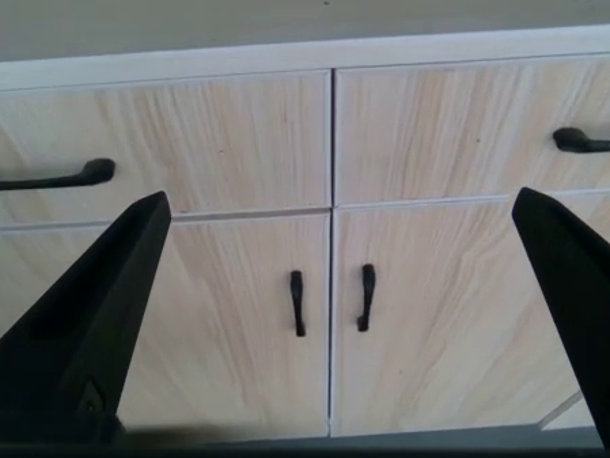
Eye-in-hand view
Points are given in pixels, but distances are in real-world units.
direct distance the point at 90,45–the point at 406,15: 197 mm
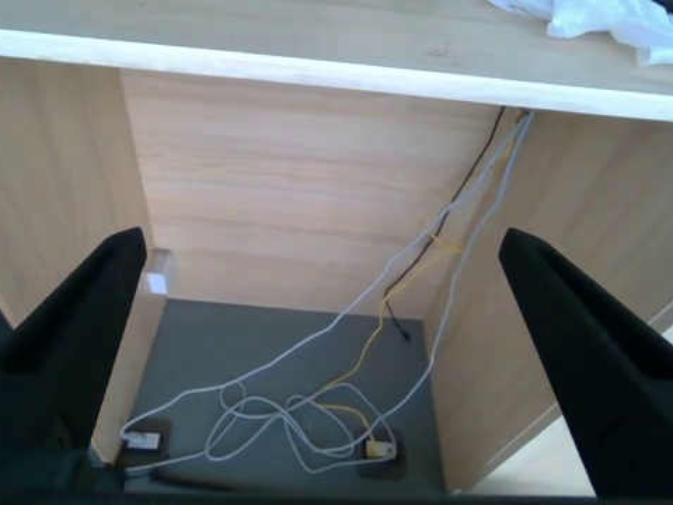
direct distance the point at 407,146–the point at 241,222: 426 mm
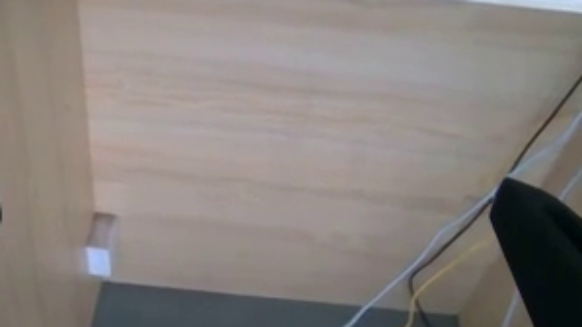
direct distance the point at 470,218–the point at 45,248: 745 mm
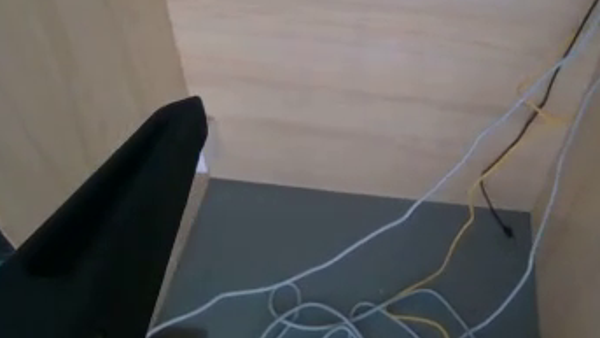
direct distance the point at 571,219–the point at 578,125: 178 mm
